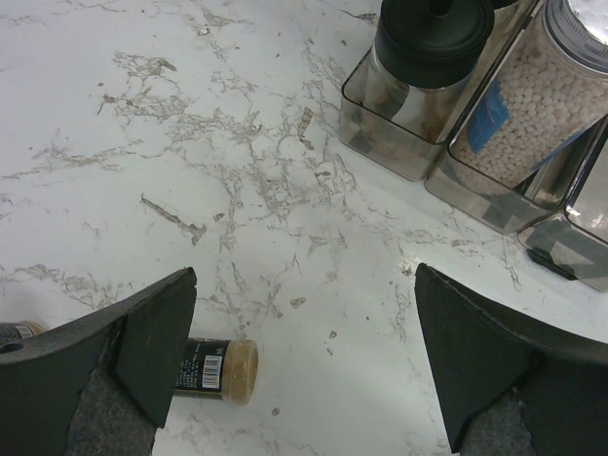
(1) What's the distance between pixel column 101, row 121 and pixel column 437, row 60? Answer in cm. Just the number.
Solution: 27.5
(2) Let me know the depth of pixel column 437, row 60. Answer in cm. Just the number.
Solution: 20.0
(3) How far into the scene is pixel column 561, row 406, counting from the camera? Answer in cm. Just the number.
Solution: 6.2
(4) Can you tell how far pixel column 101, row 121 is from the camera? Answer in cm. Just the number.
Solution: 32.7
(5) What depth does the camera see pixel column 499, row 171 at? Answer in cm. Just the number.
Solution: 25.6
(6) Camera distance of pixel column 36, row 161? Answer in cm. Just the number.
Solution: 31.9
